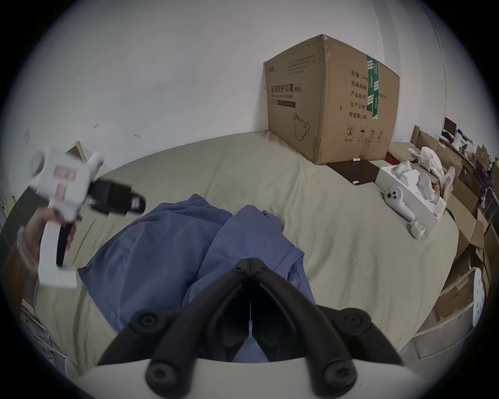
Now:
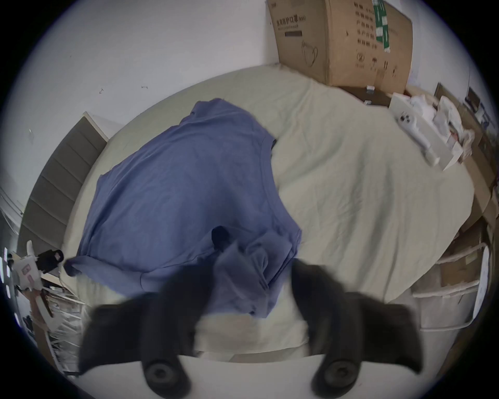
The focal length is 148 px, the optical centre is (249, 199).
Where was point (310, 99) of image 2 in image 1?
[301, 187]
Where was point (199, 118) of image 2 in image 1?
[188, 203]
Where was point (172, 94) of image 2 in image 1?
[162, 150]
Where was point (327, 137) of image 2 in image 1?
[318, 240]
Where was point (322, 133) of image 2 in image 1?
[313, 236]
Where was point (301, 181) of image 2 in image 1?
hidden
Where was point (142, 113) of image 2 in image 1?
[130, 163]
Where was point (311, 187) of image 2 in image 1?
hidden
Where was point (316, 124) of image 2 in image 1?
[308, 224]
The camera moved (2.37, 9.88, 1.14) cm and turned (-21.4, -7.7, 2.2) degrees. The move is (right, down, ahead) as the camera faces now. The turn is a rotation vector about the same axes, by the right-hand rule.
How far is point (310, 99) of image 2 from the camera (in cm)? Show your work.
Same point in image 1: (301, 187)
Lens distortion: too large to triangulate
Depth by eye ≈ 33.5 cm
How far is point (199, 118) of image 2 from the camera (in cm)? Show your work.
Same point in image 1: (188, 203)
Lens distortion: too large to triangulate
Depth by eye ≈ 34.9 cm
